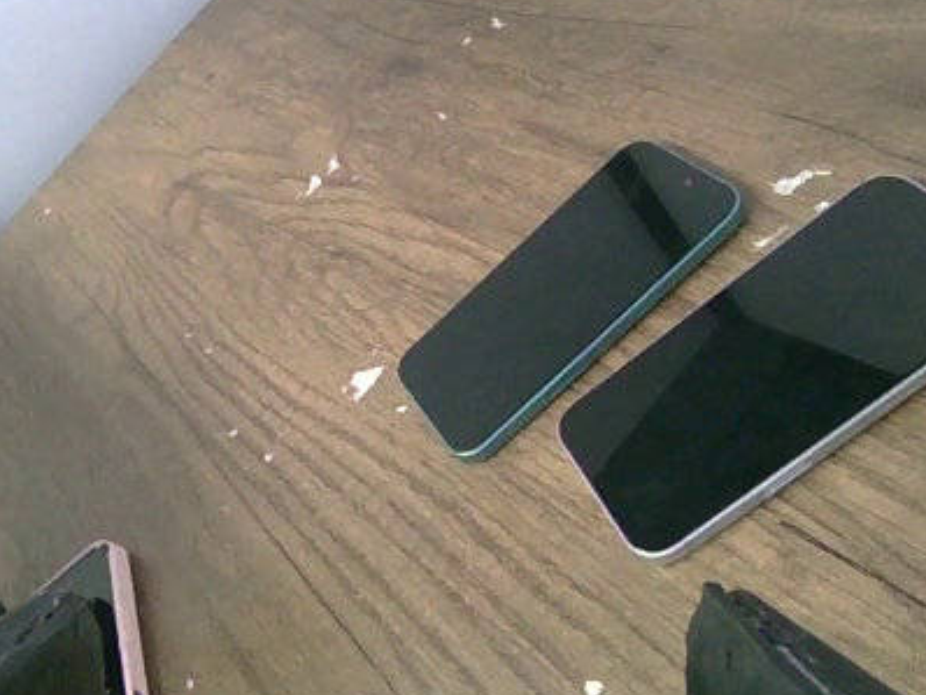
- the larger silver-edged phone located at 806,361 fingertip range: 236 mm.
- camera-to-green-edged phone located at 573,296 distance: 360 mm.
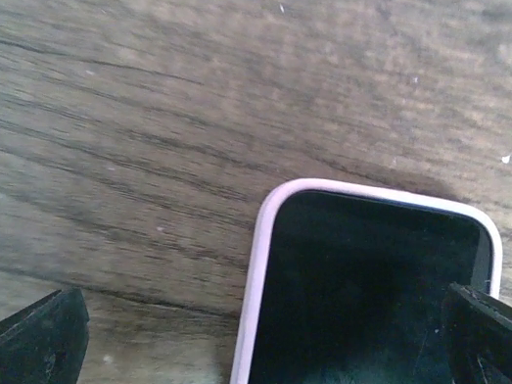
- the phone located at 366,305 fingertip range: 33 mm.
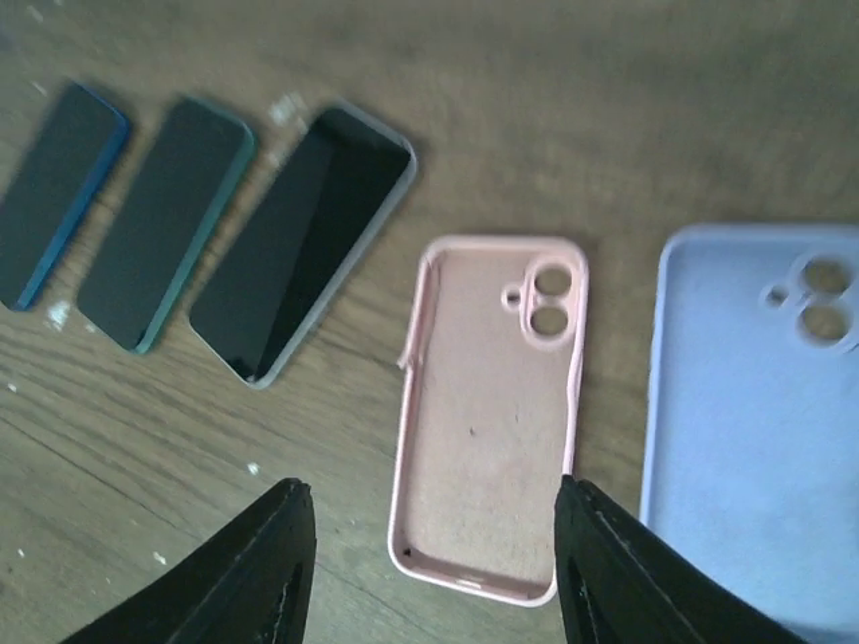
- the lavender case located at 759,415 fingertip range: 165 mm.
